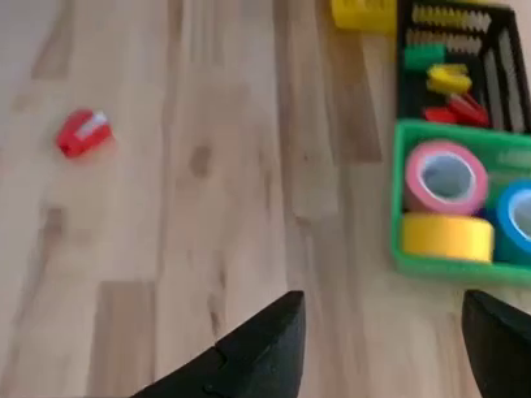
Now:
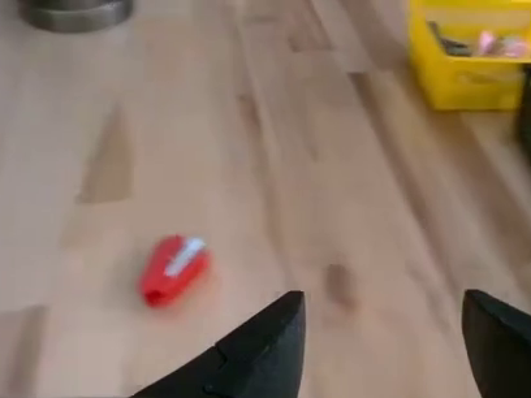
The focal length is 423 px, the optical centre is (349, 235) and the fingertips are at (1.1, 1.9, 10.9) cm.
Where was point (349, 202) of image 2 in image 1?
[231, 102]
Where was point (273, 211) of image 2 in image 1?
[170, 101]
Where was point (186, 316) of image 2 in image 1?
[90, 166]
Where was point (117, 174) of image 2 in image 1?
[58, 62]
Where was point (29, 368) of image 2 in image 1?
out of view
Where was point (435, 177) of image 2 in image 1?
[310, 87]
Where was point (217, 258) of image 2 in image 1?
[119, 130]
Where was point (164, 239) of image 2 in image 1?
[77, 111]
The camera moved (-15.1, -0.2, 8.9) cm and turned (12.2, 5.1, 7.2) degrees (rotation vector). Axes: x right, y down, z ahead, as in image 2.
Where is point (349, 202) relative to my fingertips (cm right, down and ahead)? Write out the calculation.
Same point in image 1: (231, 102)
Lens distortion: small
Corrected for the turn = (231, 102) rotated by (-12.2, -5.1, -7.2) degrees = (185, 211)
Parallax in x = 185 - 349 = -164 px
Pixels from centre = 185 - 349 = -164 px
Depth = (focal length * move right - pixels from centre * move ahead) / parallax = (423 * (-15.1) - (-164) * 8.9) / (-164) = (-6387.3 - (-1459.6)) / (-164) = -4927.7 / (-164) = 30.0 cm
Right of the camera = (x - centre x) * depth / focal length = (349 - 349) * 30.0 / 423 = 0.0 cm
Down from the camera = (y - centre y) * depth / focal length = (202 - 235) * 30.0 / 423 = -2.3 cm
Offset = (right, down, depth) - fingertips = (0.0, -2.3, 30.0) - (1.1, 1.9, 10.9) = (-1.1, -4.2, 19.1) cm
Would closing now pinch that exact spot? no
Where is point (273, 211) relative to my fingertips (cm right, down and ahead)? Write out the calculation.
Same point in image 1: (170, 101)
Lens distortion: small
Corrected for the turn = (170, 101) rotated by (-12.2, -5.1, -7.2) degrees = (122, 217)
Parallax in x = 122 - 273 = -151 px
Pixels from centre = 122 - 349 = -227 px
Depth = (focal length * move right - pixels from centre * move ahead) / parallax = (423 * (-15.1) - (-227) * 8.9) / (-151) = (-6387.3 - (-2020.3)) / (-151) = -4367 / (-151) = 28.9 cm
Right of the camera = (x - centre x) * depth / focal length = (273 - 349) * 28.9 / 423 = -5.2 cm
Down from the camera = (y - centre y) * depth / focal length = (211 - 235) * 28.9 / 423 = -1.6 cm
Offset = (right, down, depth) - fingertips = (-5.2, -1.6, 28.9) - (1.1, 1.9, 10.9) = (-6.3, -3.5, 18.0) cm
Would closing now pinch that exact spot? no
